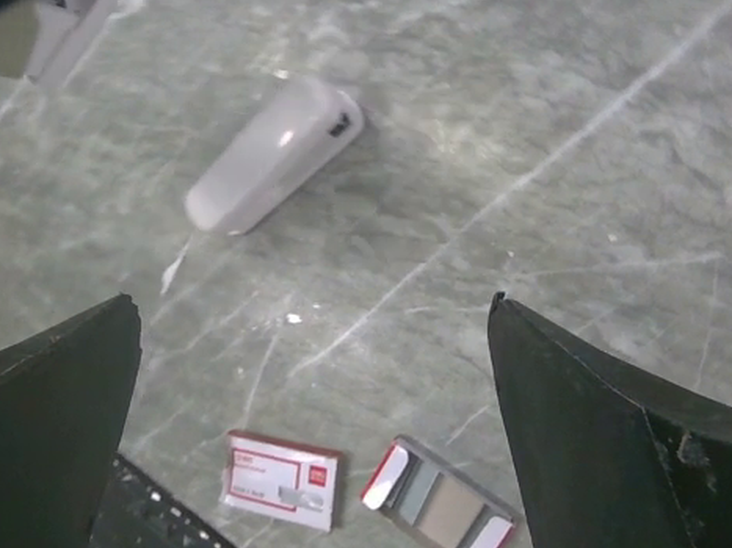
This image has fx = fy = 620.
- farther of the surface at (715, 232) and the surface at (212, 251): The surface at (212, 251)
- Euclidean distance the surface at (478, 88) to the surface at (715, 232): 13.2 cm
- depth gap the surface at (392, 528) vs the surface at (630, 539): 25.1 cm
